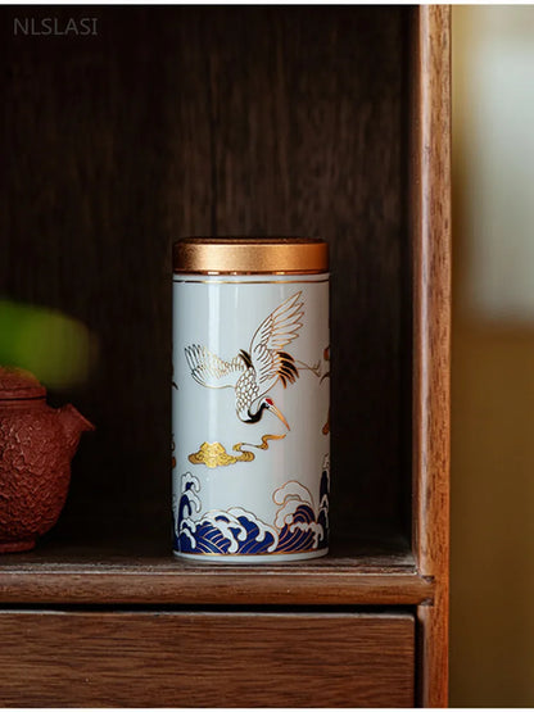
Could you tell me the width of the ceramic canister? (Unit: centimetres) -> 6.6 cm
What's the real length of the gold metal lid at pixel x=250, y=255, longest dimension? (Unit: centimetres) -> 6.5 cm
